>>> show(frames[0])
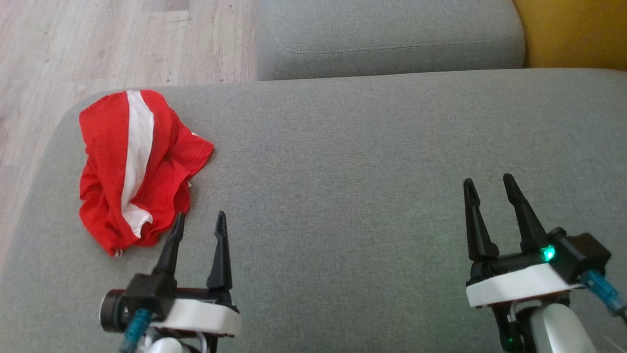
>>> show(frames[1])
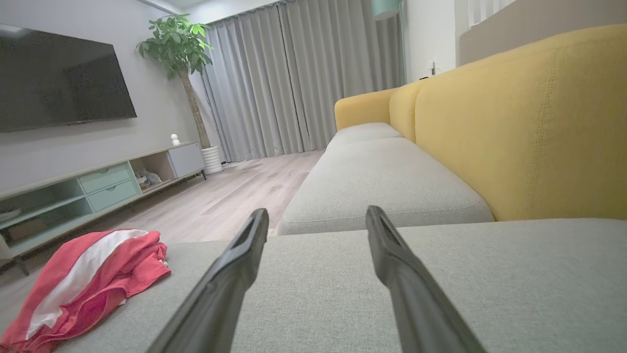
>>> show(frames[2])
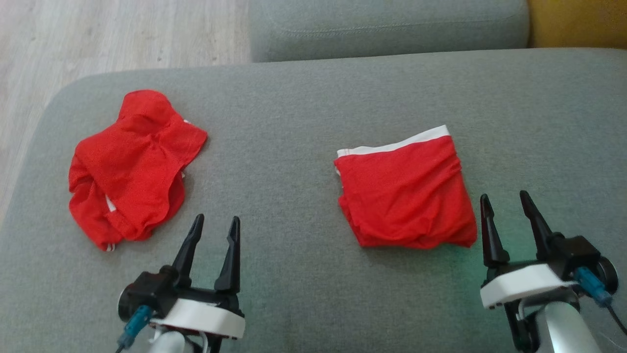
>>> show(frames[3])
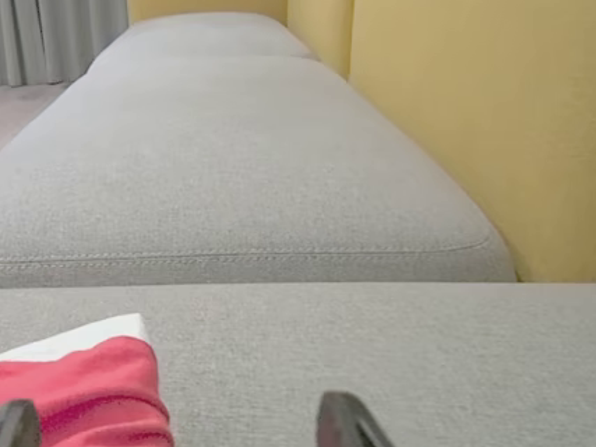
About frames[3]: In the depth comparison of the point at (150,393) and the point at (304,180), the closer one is the point at (150,393).
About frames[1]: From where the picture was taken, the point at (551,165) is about 46 cm away.
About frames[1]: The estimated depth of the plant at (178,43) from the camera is 288 cm.
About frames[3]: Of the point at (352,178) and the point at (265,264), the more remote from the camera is the point at (352,178).
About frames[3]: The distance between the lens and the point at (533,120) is 69 cm.
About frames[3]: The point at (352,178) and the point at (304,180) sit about 5 cm from each other.
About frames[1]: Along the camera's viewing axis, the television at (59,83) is 183 cm out.
